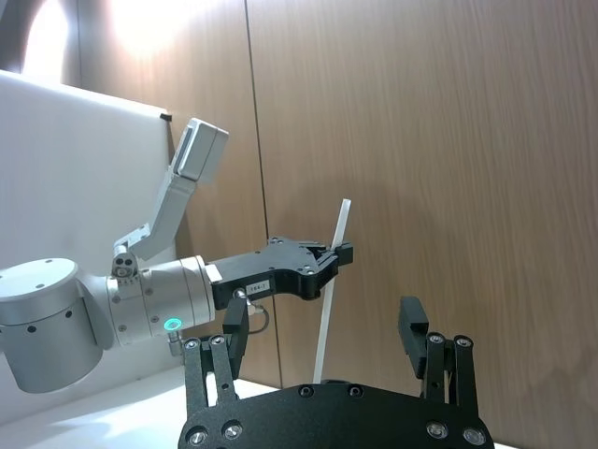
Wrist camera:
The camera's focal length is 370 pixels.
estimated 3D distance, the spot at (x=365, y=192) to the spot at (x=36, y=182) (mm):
652
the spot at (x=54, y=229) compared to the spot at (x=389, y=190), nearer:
spot at (x=389, y=190)
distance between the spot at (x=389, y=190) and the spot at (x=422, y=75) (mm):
171
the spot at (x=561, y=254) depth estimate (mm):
422
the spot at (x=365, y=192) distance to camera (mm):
595
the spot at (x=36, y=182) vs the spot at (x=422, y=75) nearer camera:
spot at (x=422, y=75)
